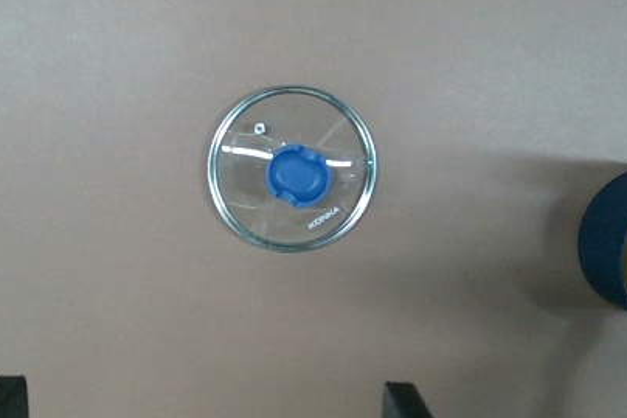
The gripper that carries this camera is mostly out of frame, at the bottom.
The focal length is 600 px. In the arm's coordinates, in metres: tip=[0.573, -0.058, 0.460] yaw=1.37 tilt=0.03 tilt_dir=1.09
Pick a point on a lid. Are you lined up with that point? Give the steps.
Lid: pixel (294, 168)
Going straight down, the gripper lands at: (220, 205)
Gap right in the picture ≈ 0.072 m
Gap up in the picture ≈ 0.040 m
Picture right, in the arm's axes = (cos(yaw), sin(yaw)) = (cos(1.37), sin(1.37)) = (0.199, 0.980)
Picture up, in the arm's axes = (-sin(yaw), cos(yaw)) = (-0.980, 0.199)
Move = gap right × picture right + gap up × picture up = 0.072 × (0.199, 0.980) + 0.040 × (-0.980, 0.199) = (-0.025, 0.079) m
New position = tip + move = (0.573, -0.058) + (-0.025, 0.079) = (0.548, 0.021) m
Length of the move = √((-0.025)² + 0.079²) = 0.083 m
Lined up (within 0.02 m)? 0.083 ≥ 0.02, so no
